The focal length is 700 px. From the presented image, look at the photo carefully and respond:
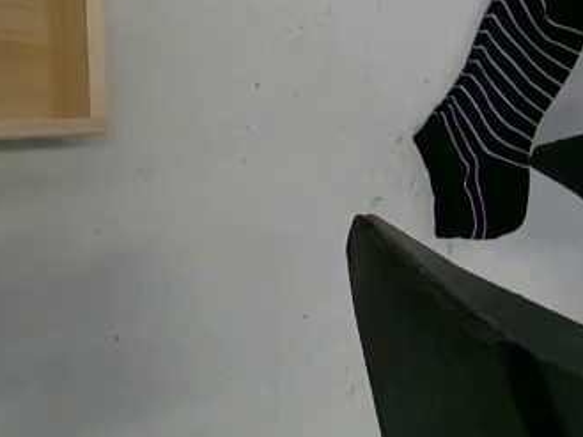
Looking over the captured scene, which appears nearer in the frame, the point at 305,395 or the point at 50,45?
the point at 50,45

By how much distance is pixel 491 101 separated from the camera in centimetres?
45.7

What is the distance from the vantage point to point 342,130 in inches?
15.30

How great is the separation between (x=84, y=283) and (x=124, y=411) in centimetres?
6.4

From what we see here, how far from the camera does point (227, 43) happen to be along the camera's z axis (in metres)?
0.34

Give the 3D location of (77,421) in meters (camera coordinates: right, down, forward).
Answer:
(-0.095, 0.091, 0.308)

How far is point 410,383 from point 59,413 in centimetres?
22.9

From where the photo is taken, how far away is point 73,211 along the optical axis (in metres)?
0.30

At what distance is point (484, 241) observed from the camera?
0.47 m

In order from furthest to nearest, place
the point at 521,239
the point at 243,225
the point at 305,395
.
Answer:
the point at 521,239, the point at 305,395, the point at 243,225

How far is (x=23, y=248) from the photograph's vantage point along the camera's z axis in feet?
0.94

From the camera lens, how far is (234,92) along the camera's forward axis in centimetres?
34.4

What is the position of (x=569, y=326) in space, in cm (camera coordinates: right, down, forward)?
(3.5, 1.3, 9.5)

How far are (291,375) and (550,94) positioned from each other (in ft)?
0.87

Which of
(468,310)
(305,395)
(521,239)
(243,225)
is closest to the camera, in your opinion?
(468,310)

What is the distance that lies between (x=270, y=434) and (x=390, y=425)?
0.847 ft

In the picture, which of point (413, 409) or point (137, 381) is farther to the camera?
point (137, 381)

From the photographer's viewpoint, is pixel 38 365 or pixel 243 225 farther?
pixel 243 225

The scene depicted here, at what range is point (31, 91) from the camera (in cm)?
27.8

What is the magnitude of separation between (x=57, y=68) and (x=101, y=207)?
0.07 meters

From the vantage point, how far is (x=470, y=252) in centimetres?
45.9

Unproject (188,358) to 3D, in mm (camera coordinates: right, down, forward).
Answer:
(-50, 67, 340)

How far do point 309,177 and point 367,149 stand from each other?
4.4 centimetres
